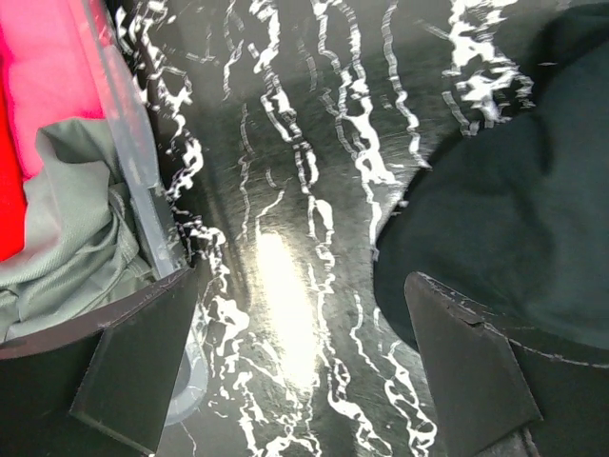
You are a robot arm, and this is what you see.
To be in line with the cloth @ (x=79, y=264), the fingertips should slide 6.4 inches to the left.
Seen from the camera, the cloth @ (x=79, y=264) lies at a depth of 10.4 inches.
